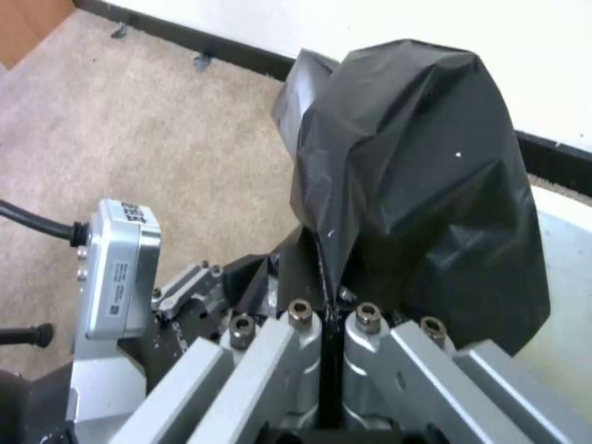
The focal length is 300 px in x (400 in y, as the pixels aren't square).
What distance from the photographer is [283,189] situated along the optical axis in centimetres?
61.1

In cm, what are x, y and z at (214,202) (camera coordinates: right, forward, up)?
(-17.7, 66.2, 3.3)

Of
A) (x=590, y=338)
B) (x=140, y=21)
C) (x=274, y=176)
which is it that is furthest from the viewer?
(x=140, y=21)

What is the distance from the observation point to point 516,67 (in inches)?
15.58

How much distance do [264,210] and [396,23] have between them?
337 mm

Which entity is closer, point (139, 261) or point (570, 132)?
point (139, 261)

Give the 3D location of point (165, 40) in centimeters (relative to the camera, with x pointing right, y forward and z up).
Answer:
(-42.1, 97.6, 44.5)

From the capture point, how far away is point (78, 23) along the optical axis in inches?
47.09

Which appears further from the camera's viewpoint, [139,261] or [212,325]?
[212,325]

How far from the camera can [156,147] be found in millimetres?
785

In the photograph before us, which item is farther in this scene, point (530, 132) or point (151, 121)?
point (151, 121)

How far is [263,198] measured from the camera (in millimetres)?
619

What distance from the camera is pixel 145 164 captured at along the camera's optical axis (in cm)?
77.2

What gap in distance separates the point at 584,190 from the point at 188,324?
0.560 metres

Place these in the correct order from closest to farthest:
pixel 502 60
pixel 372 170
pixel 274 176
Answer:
pixel 372 170
pixel 502 60
pixel 274 176

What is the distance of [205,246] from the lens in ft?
2.043

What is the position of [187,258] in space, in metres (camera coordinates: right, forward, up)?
(-0.222, 0.624, -0.057)

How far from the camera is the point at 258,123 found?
27.87 inches

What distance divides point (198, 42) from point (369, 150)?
0.862m

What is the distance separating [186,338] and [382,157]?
153 mm

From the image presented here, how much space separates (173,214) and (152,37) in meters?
0.595

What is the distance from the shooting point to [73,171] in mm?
837

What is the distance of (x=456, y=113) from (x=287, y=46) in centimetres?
56.4
